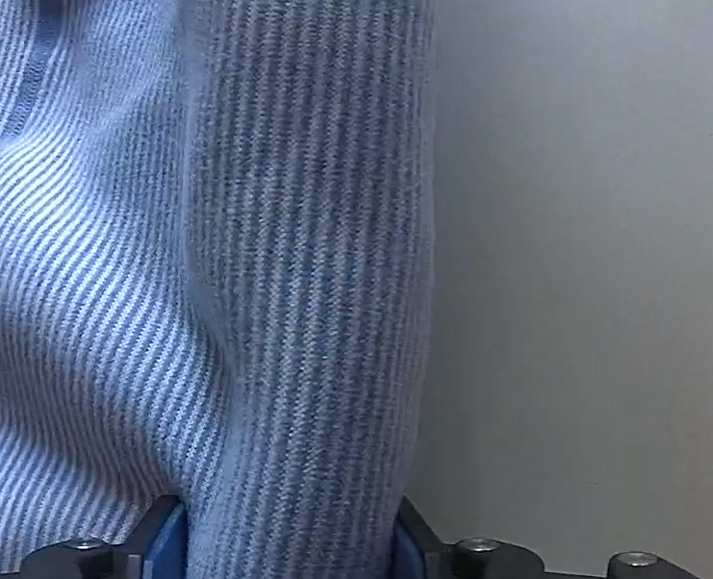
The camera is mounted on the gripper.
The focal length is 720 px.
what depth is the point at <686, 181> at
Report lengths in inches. About 6.1 inches.
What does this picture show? It shows a close-up of blue and white striped knit fabric at your gripper's jaws, in front of a plain grayish surface.
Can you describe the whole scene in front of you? A piece of ribbed fabric with narrow blue and whitish stripes fills the left and middle of your view, with a fold running from top to bottom. The right side is a plain, smooth gray surface. Parts of your dark gripper, with round metallic fasteners, show along the bottom edge on either side of the folded cloth.
